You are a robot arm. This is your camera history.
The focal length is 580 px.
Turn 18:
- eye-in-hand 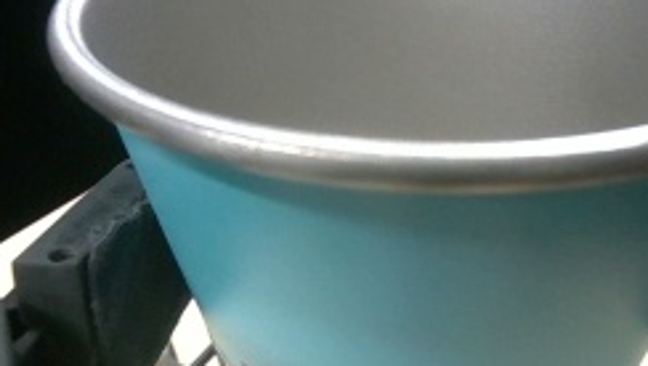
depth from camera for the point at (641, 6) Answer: Approximately 3.4 inches
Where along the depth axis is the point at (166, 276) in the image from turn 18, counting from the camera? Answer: Approximately 3.4 inches
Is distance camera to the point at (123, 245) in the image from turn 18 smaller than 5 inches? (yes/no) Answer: Yes
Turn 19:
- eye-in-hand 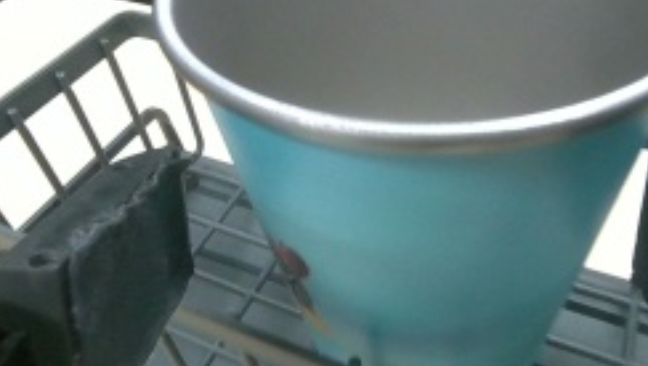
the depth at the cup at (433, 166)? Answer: Approximately 2.6 inches
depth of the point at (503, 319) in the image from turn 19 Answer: Approximately 4.0 inches
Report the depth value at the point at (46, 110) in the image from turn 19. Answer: Approximately 13.6 inches
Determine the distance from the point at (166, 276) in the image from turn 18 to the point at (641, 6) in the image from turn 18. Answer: Approximately 3.3 inches
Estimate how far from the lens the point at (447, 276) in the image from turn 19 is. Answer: Approximately 3.4 inches
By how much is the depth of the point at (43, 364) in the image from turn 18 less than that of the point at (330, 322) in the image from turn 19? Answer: 1.6 inches
